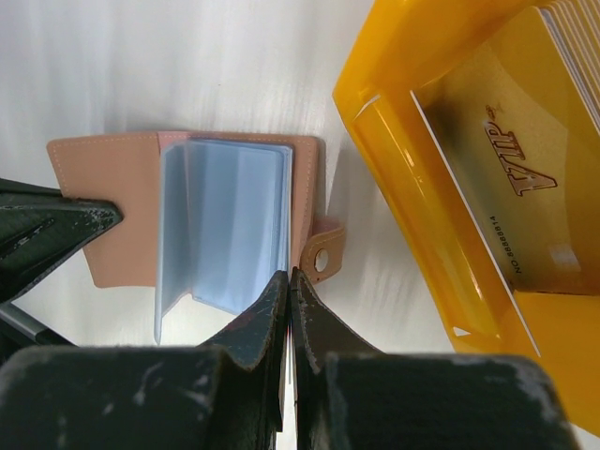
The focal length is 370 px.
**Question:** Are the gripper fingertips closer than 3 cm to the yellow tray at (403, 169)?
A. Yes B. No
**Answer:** B

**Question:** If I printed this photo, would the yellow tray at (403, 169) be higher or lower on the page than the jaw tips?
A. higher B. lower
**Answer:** A

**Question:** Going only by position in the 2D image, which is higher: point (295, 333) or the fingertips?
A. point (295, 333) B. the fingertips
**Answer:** B

